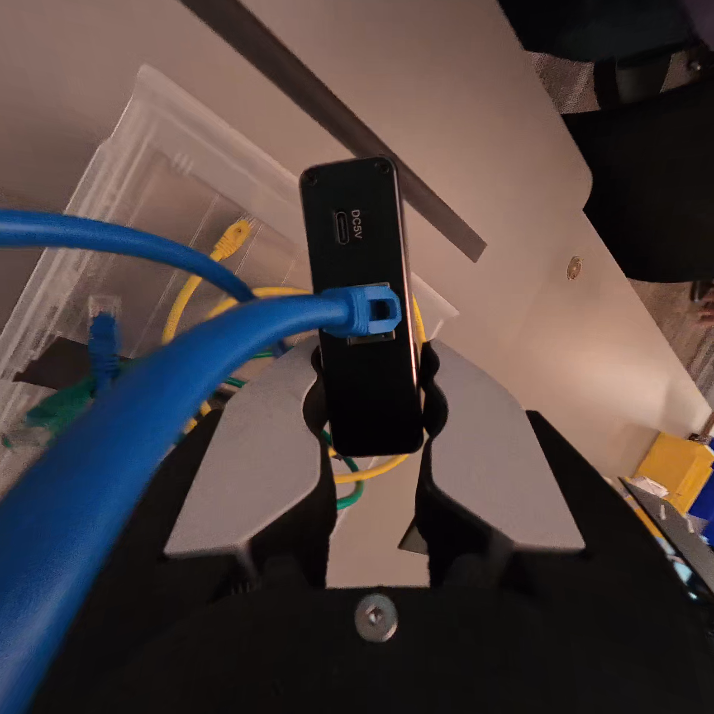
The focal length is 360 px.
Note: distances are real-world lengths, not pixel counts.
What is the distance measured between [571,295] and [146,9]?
1.868ft

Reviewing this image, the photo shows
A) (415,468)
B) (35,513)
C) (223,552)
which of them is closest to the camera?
(35,513)

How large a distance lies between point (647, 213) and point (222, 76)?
0.72m

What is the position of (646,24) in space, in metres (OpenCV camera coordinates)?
(0.311, -0.356, 0.377)

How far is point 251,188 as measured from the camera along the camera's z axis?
0.23 m

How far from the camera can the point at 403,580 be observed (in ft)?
1.90

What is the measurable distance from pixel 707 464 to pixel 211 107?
1410 mm

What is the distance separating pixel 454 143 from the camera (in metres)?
0.33

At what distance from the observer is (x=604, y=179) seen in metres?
0.58

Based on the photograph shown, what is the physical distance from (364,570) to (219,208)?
454 millimetres

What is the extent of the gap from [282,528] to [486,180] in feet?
1.28

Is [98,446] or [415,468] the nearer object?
[98,446]

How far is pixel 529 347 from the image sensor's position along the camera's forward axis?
53.5cm

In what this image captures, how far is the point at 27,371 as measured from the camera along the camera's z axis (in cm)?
19.0

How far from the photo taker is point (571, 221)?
44.9 centimetres

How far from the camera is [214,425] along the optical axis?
0.09m

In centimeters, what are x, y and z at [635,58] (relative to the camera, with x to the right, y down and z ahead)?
(100.3, -106.8, 126.3)

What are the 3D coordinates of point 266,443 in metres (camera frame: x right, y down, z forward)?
(-0.021, 0.020, 0.085)

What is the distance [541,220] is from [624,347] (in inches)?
17.34

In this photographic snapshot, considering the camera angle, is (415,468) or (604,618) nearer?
(604,618)

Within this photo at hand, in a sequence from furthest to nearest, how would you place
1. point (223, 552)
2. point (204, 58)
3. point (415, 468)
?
point (415, 468), point (204, 58), point (223, 552)

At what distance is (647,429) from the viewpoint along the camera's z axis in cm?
91.3
